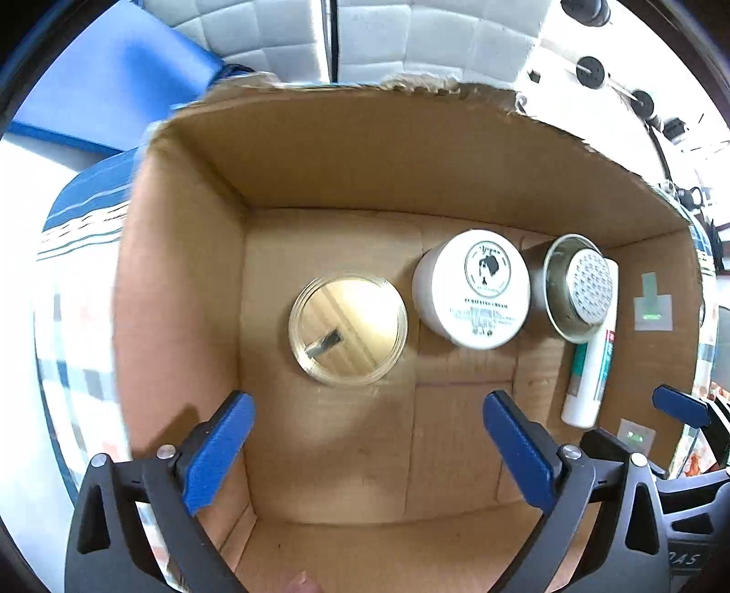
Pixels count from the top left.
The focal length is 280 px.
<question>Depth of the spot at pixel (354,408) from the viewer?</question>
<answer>19 cm</answer>
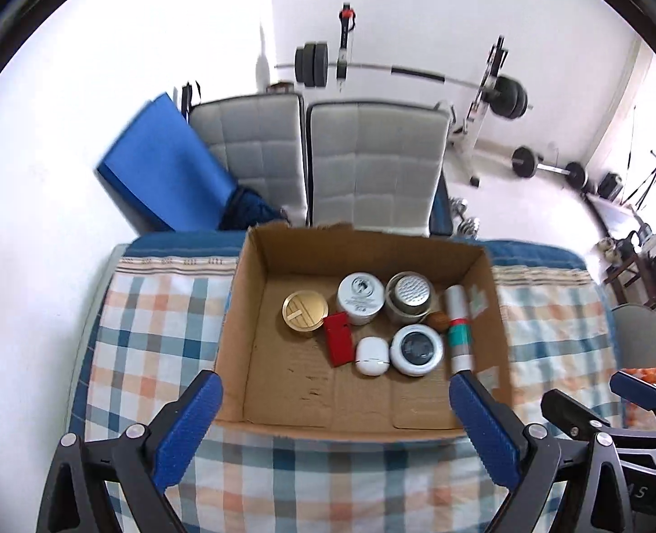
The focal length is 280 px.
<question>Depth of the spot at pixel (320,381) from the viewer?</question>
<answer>36 cm</answer>
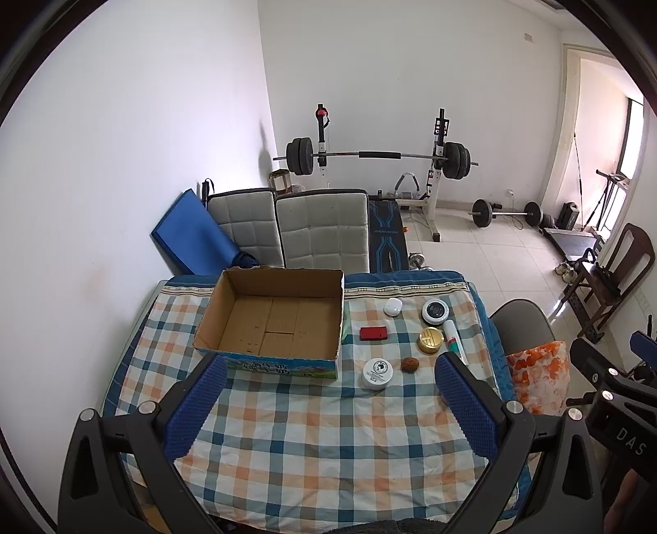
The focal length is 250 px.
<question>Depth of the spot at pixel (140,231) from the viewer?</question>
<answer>80 cm</answer>
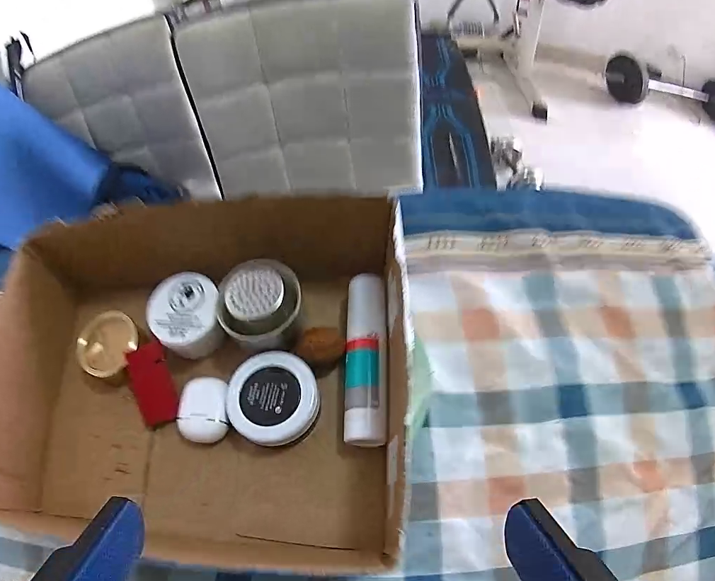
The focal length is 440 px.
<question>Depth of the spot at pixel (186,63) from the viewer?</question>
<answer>62 cm</answer>
